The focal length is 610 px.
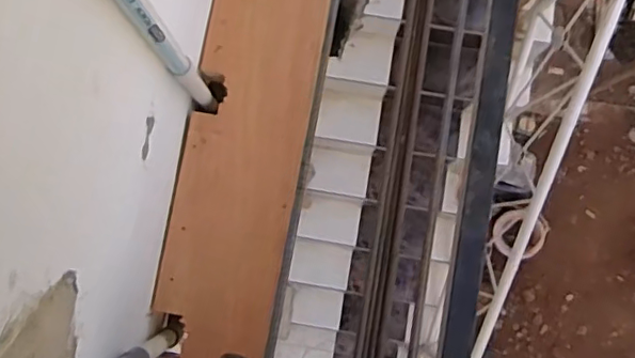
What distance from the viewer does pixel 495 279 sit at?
283.9 centimetres

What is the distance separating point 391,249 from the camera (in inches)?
30.27

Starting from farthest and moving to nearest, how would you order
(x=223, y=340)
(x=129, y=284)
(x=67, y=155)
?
(x=223, y=340), (x=129, y=284), (x=67, y=155)

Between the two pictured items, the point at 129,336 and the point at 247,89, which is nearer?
the point at 129,336

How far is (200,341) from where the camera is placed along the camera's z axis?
0.915 metres

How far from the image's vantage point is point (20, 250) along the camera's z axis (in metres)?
0.474

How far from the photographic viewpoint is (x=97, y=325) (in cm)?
69.8

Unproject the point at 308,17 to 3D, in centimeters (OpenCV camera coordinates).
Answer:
(-1.5, -25.8, 94.8)

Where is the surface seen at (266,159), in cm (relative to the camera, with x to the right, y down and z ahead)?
(-8.0, -3.2, 93.1)

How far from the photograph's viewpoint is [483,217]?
0.869 metres

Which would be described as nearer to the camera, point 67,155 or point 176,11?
point 67,155

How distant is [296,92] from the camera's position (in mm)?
929

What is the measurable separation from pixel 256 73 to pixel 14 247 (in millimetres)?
535

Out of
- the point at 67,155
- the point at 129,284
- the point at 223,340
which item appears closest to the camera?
the point at 67,155

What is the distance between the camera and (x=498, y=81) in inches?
34.58

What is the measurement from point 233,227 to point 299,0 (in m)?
0.370

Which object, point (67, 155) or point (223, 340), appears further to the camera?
point (223, 340)

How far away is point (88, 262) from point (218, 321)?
1.071 feet

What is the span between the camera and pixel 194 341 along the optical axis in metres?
0.915

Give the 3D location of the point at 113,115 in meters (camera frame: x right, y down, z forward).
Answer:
(-0.213, -0.066, 0.621)

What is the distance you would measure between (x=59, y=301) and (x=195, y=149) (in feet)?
1.326

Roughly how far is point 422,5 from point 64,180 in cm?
54.8

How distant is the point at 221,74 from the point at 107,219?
0.361m
